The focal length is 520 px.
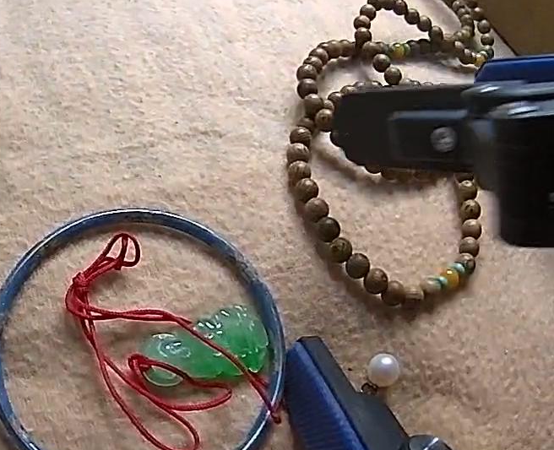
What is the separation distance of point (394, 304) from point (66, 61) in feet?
0.405

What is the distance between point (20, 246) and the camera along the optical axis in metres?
0.116

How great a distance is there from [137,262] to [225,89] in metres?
0.068

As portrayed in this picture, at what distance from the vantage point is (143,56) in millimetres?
160

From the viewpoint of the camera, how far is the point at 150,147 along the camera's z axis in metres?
0.143

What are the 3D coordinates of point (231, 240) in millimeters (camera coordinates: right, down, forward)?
(-12, 4, 136)

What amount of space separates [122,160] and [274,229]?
4.6cm

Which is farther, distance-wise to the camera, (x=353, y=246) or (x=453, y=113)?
(x=353, y=246)

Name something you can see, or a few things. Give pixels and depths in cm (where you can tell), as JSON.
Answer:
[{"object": "looped red cord", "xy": [80, 289]}, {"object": "thin blue bangle", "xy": [30, 264]}, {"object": "carved green pendant", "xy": [220, 349], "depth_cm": 11.5}]

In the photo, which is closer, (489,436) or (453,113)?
(453,113)

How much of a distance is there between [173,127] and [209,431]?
86mm

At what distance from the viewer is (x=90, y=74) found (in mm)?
150

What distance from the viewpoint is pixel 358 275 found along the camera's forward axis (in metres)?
0.139

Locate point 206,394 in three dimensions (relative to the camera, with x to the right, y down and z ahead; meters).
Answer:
(-0.015, 0.039, 0.114)

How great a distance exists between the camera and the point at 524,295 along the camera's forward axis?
162 millimetres

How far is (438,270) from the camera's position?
0.154 m

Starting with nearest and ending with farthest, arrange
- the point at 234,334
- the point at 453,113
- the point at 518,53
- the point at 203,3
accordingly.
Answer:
the point at 453,113 → the point at 234,334 → the point at 203,3 → the point at 518,53

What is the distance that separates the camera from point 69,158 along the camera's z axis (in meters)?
0.133
